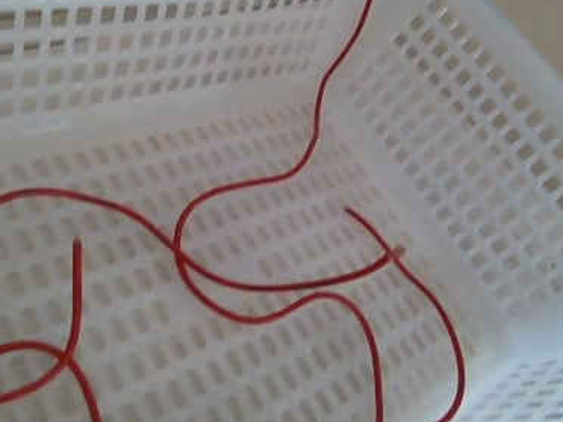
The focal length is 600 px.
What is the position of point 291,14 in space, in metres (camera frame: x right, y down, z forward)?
(0.005, -0.110, 0.325)

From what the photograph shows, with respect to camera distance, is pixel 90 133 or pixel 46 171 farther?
pixel 90 133

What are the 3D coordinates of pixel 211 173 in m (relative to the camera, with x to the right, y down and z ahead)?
(-0.035, -0.019, 0.294)

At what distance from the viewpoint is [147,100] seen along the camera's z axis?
294mm

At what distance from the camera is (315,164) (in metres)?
0.333

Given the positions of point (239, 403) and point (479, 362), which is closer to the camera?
point (239, 403)

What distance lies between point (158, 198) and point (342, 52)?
154mm

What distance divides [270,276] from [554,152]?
15.8cm

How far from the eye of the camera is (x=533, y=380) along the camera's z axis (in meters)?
0.279

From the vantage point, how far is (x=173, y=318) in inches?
9.68

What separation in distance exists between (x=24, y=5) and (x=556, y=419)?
255 millimetres

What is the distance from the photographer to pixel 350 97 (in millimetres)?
362

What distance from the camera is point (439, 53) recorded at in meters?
0.327

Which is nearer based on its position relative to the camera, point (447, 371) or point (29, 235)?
point (29, 235)

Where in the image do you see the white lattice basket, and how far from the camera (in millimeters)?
[85,12], 242 millimeters

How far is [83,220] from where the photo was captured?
24.9cm

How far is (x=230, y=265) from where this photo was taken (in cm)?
27.2

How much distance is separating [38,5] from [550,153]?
0.250 meters
